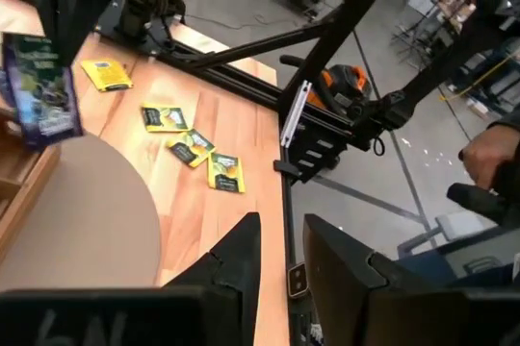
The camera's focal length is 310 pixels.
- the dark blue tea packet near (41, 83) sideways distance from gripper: 157 millimetres to the left.
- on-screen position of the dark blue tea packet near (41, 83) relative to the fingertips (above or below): Above.
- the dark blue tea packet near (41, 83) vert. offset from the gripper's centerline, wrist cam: 43 millimetres up.
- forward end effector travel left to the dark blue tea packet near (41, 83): 124 millimetres.
